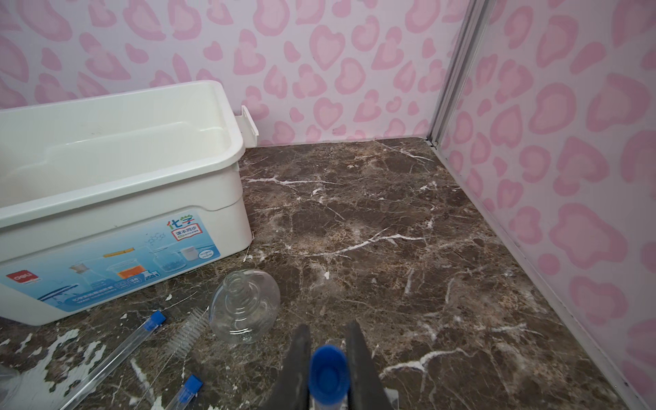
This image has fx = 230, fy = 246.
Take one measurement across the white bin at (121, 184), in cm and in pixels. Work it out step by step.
Actual size ≈ 26.2 cm
Opposite edges: (109, 95), (138, 289)
Size in the image = √((138 - 109)² + (289 - 95)²) = 196 px
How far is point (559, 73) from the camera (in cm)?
34.6
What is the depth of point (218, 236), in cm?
30.9
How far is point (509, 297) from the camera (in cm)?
31.4
